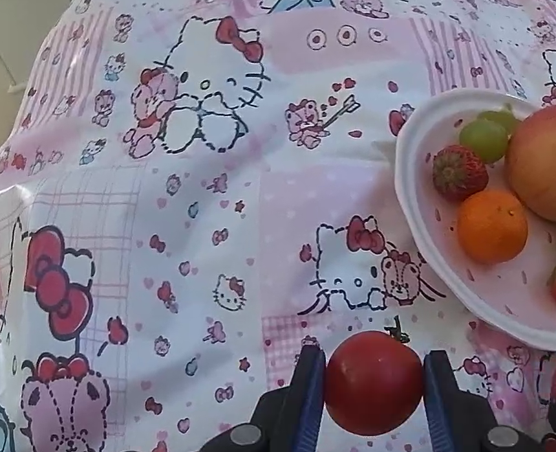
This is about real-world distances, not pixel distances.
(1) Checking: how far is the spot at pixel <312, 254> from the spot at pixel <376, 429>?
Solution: 4.3 inches
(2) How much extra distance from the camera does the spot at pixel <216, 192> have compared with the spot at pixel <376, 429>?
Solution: 4.6 inches
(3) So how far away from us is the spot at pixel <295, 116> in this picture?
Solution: 10.0 inches
